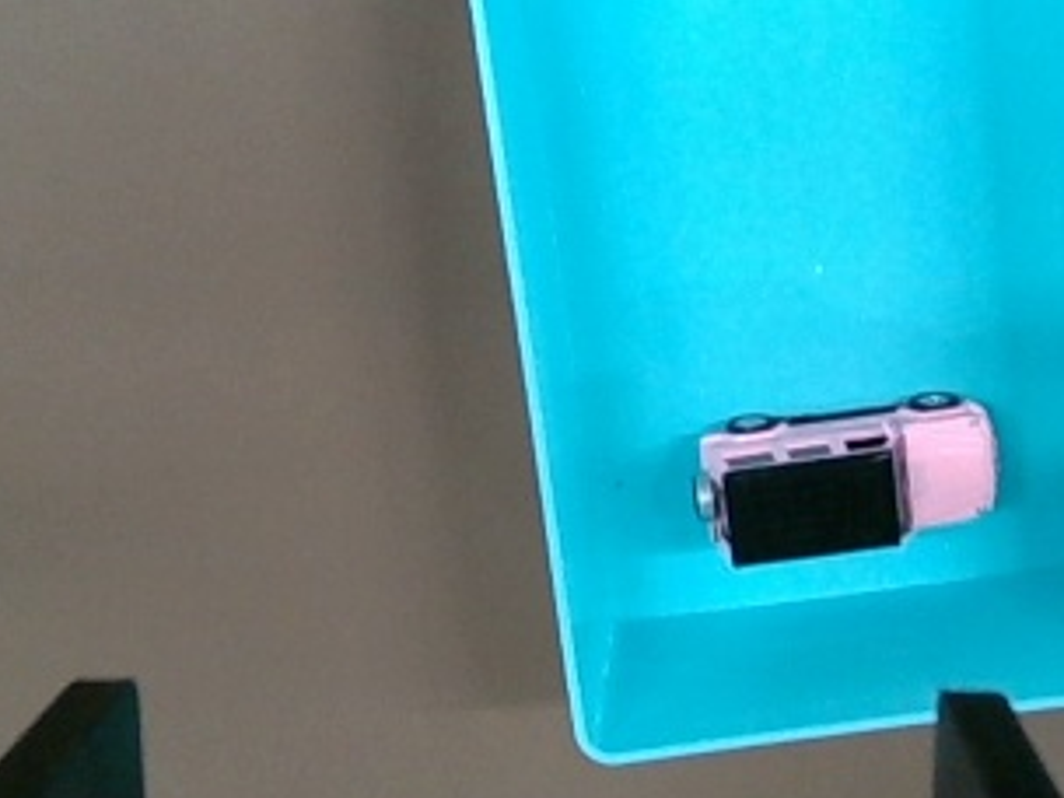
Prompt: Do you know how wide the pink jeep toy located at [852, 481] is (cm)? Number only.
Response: 5.5

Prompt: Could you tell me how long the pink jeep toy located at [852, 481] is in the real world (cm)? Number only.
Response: 12.6

